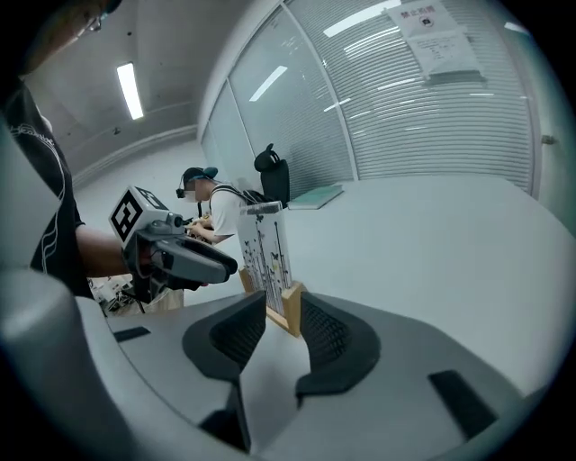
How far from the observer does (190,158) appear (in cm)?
274.2

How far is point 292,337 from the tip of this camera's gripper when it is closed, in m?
0.09

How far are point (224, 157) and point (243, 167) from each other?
658mm

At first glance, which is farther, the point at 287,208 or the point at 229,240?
the point at 287,208

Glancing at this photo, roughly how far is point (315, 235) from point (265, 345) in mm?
267

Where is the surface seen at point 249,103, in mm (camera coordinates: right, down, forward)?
(-388, -1320, 1130)

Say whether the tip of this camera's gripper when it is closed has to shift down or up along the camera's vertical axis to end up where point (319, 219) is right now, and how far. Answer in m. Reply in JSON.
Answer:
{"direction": "up", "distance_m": 0.080}

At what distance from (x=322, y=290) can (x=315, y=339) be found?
11.4cm

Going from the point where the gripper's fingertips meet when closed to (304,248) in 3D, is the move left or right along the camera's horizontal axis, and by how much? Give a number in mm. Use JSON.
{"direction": "right", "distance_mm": 50}

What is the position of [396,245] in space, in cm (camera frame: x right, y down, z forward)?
(20.1, 3.3, 20.8)

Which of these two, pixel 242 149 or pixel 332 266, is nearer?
pixel 332 266

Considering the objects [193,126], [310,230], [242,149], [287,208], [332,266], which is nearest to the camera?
[332,266]

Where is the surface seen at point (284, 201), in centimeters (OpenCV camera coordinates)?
(-1.0, -19.1, 97.8)

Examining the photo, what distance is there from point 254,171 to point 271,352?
1.79 m

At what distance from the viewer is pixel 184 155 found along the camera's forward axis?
105.32 inches

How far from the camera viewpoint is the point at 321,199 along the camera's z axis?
0.57 metres

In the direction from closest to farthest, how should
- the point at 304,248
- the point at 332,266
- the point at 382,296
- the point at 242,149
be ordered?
the point at 382,296, the point at 332,266, the point at 304,248, the point at 242,149

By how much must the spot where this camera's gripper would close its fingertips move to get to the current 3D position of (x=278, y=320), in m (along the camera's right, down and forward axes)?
(-0.002, 0.062, 0.042)

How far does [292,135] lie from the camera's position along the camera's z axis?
101.3cm

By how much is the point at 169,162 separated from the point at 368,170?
397.8 centimetres

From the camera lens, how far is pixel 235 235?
0.57 meters

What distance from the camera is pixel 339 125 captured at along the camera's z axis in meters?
0.72

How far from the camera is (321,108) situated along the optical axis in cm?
73.4

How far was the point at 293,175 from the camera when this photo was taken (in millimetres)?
1232

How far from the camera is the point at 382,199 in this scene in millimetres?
407

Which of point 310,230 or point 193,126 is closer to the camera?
point 310,230

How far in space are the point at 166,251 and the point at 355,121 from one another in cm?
101.2
